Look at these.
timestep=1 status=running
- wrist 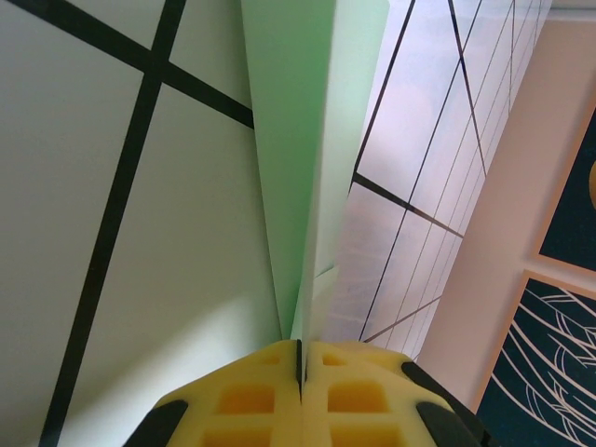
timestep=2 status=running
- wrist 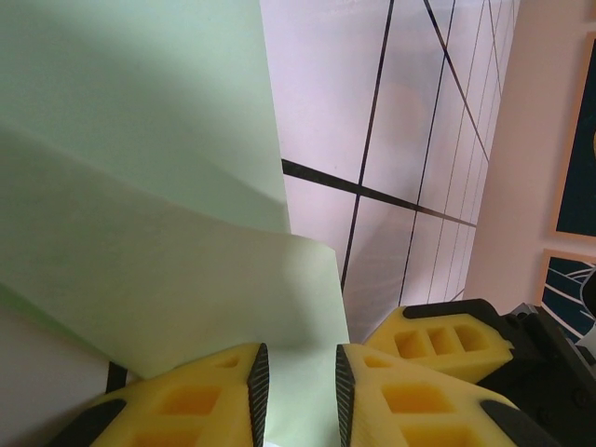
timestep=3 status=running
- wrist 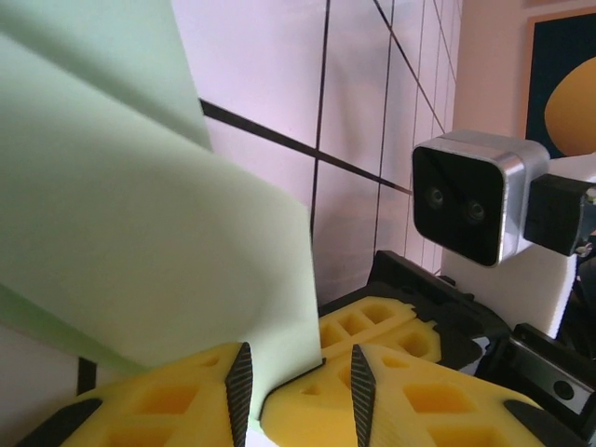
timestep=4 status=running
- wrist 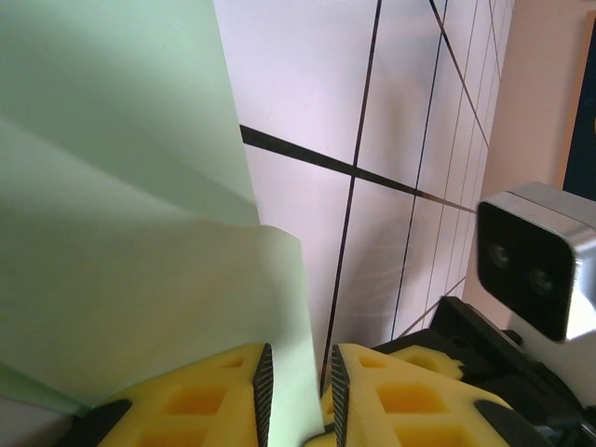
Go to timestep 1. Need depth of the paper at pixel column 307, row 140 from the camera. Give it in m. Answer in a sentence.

As far as I can tell, the paper at pixel column 307, row 140 is 0.10 meters from the camera.

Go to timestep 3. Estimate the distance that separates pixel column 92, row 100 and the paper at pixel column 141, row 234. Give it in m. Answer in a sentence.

The estimated distance from the paper at pixel column 141, row 234 to pixel column 92, row 100 is 0.03 meters.

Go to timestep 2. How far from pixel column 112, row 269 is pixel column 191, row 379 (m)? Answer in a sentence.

A straight line from pixel column 191, row 379 to pixel column 112, row 269 would be 0.03 meters long.

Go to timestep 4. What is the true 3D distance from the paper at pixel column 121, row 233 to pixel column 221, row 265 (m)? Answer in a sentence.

The 3D distance between the paper at pixel column 121, row 233 and pixel column 221, row 265 comes to 0.03 meters.

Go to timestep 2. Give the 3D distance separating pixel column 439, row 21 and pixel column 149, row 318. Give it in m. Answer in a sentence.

From pixel column 439, row 21 to pixel column 149, row 318 it is 0.22 meters.

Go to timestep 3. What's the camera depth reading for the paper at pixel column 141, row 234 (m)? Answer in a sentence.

The camera's distance to the paper at pixel column 141, row 234 comes out to 0.08 meters.

